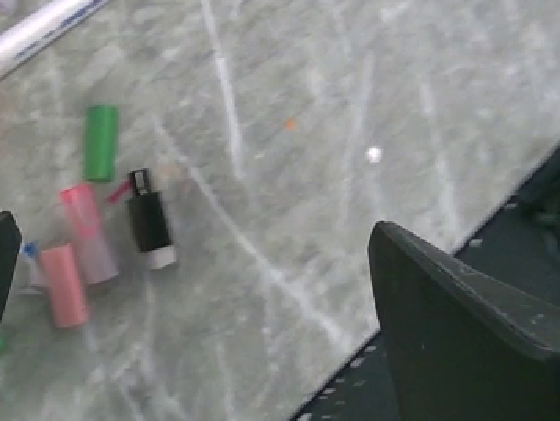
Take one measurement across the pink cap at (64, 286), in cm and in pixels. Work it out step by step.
True size: about 3.1 cm
Endpoints: (56, 246), (72, 325)
Apparent size = sqrt((72 - 56)^2 + (325 - 246)^2) = 81 px
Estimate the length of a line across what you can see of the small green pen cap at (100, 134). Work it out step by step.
True size: about 3.1 cm
Endpoints: (97, 181), (103, 106)
Apparent size = sqrt((103 - 97)^2 + (181 - 106)^2) = 75 px
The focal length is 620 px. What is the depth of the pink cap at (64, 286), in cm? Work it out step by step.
Distance = focal length * true size / apparent size = 620 * 3.1 / 81 = 23.7 cm
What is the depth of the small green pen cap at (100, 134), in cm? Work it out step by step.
Distance = focal length * true size / apparent size = 620 * 3.1 / 75 = 25.6 cm
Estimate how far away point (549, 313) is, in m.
0.09
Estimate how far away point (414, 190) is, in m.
0.33
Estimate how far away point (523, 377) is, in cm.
7.4
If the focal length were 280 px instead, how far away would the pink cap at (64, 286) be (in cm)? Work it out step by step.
Distance = focal length * true size / apparent size = 280 * 3.1 / 81 = 10.7 cm
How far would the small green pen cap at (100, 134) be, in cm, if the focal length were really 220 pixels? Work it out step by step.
Distance = focal length * true size / apparent size = 220 * 3.1 / 75 = 9.1 cm
